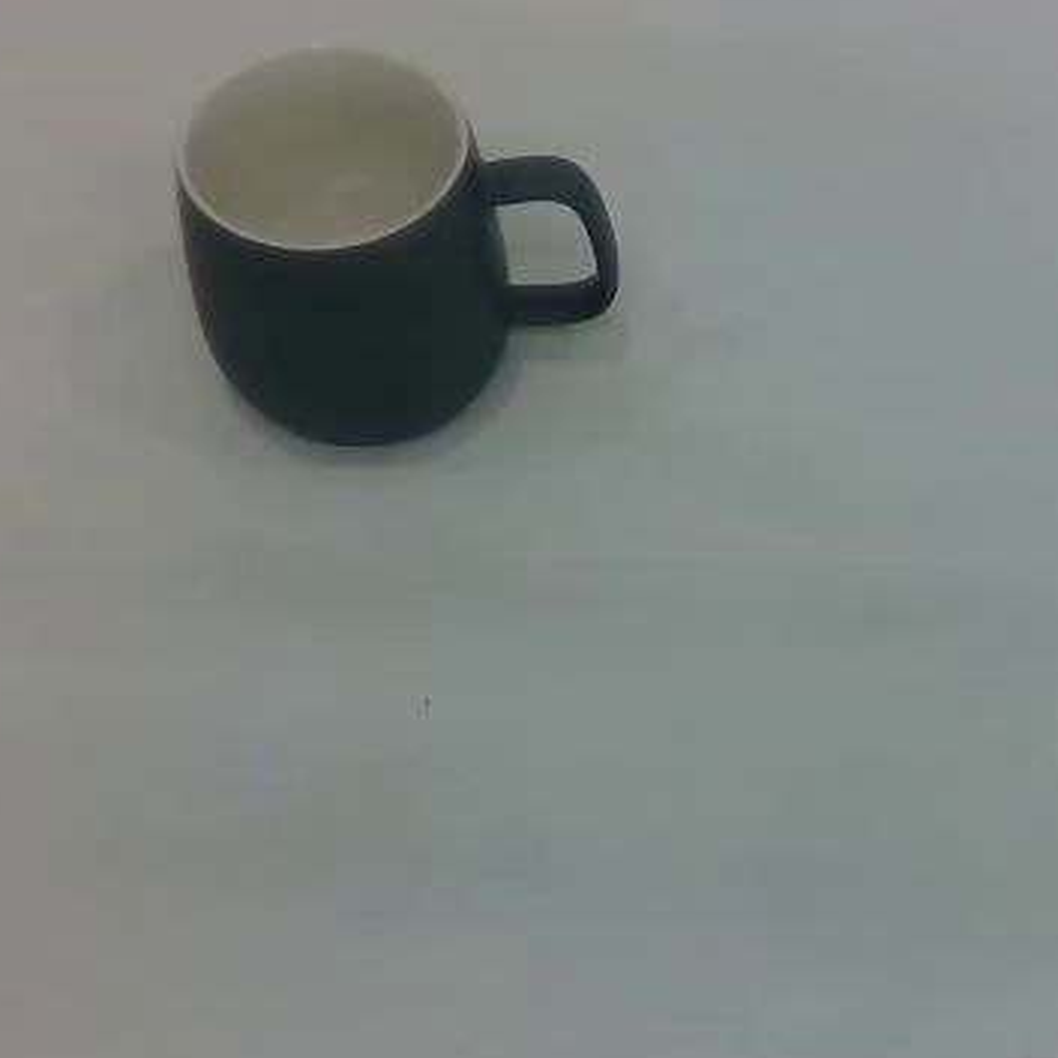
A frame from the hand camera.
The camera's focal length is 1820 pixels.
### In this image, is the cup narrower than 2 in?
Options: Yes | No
No

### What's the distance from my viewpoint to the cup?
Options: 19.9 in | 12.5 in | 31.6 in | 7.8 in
19.9 in

